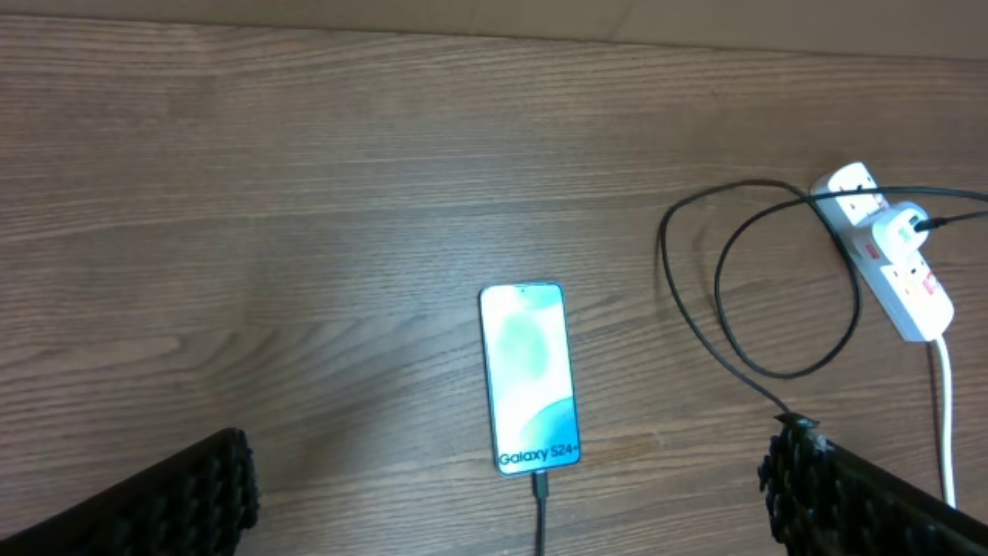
| range to the phone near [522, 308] from gripper tips | 13.5 inches |
